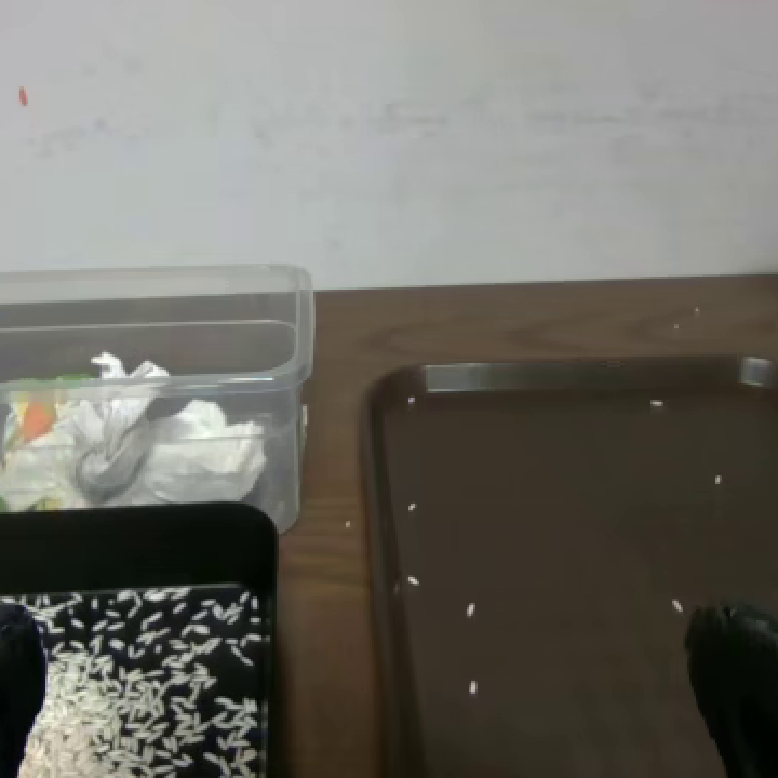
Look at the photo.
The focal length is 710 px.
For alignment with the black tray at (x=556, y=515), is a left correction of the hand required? Nope
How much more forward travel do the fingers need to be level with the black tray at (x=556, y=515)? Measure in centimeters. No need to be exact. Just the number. 23
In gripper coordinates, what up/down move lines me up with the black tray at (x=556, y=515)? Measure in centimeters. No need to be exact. down: 14
